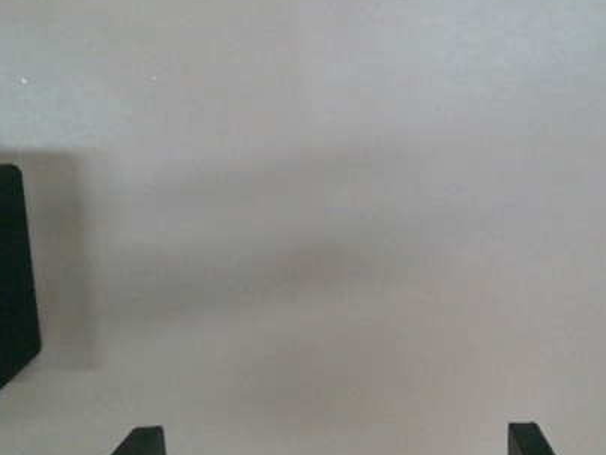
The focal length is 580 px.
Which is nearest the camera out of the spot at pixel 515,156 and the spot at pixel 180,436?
spot at pixel 515,156

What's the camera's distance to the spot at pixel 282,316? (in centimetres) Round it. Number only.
66

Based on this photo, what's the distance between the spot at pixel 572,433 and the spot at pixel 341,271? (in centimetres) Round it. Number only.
32

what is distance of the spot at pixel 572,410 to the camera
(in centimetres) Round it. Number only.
62

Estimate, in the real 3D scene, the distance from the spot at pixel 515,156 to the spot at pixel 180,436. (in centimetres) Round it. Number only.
50

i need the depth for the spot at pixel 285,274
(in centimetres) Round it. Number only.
64

